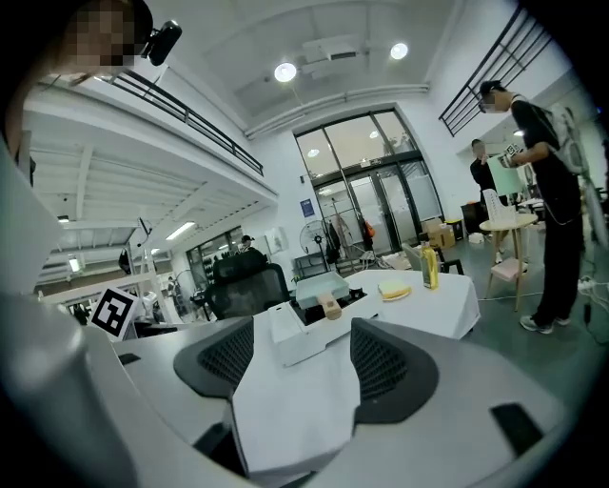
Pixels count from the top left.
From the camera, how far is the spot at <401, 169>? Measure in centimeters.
328.8 centimeters
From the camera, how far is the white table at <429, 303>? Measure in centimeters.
34.1 centimeters
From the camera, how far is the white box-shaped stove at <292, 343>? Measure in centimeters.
31.8 centimeters
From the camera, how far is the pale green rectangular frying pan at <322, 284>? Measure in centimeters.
49.2 centimeters
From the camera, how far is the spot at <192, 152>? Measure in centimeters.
131.5 centimeters
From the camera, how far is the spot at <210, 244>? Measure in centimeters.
471.4 centimeters
